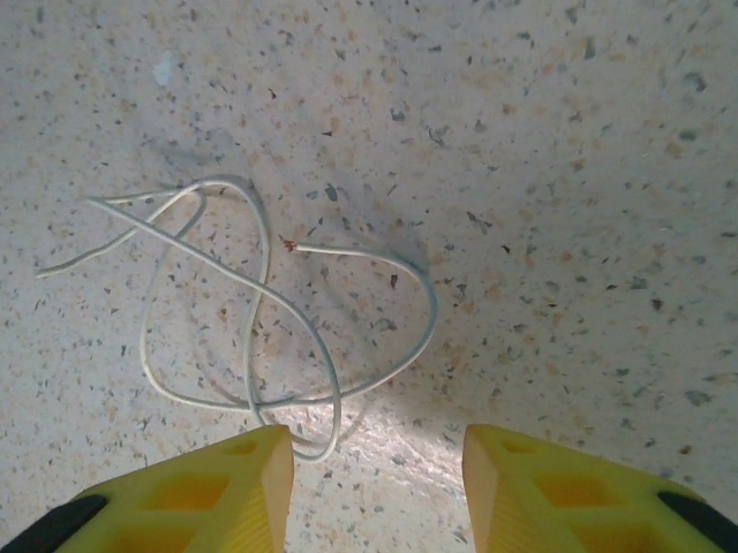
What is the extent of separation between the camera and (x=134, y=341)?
0.15 metres

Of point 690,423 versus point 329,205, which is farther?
point 329,205

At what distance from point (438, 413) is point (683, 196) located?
0.242ft

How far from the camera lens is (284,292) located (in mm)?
131

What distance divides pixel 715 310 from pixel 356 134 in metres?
0.09

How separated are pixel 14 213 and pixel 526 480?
0.667ft

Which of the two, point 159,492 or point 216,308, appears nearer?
point 159,492

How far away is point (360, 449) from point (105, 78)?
147 mm

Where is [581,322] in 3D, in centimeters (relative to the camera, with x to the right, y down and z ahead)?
(4.8, 0.9, 10.2)

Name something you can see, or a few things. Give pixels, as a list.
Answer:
- white cable (264, 334)

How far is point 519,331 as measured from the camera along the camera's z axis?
10.7 centimetres

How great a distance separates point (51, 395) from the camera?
17.4 cm

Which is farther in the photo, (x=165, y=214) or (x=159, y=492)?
(x=165, y=214)

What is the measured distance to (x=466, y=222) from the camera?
4.32 inches

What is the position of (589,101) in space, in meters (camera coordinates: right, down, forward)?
(0.048, -0.039, 0.098)

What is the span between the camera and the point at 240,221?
0.14m

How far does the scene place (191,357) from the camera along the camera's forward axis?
14.6 centimetres

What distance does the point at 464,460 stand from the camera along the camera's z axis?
0.09 meters
